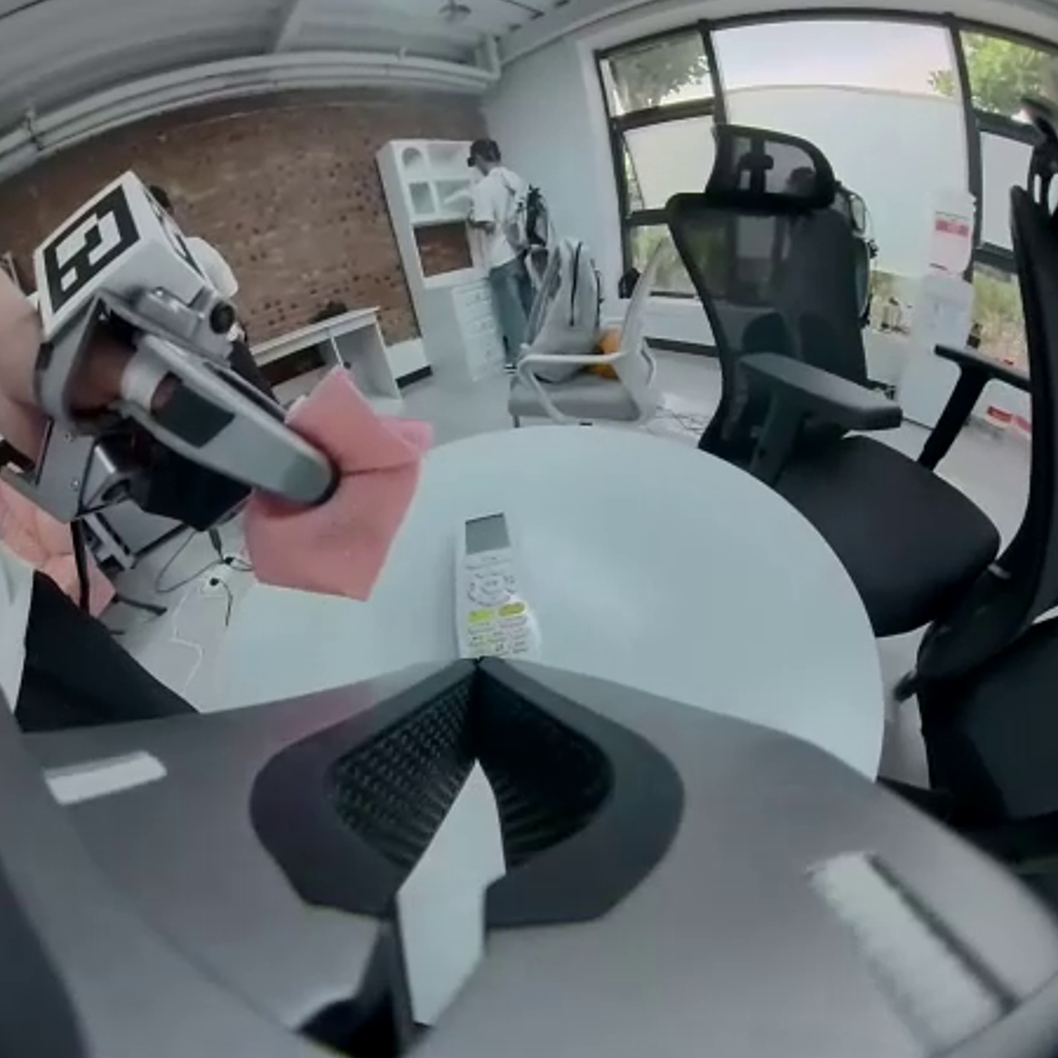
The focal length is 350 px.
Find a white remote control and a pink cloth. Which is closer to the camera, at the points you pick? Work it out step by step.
White remote control: pixel (490, 579), depth ≈ 24.2 cm
Pink cloth: pixel (351, 509), depth ≈ 15.3 cm
Comparison: 15.3 < 24.2
Closer to the camera: pink cloth
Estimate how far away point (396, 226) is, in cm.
253.8
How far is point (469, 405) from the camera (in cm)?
255.5
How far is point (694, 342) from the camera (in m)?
2.654
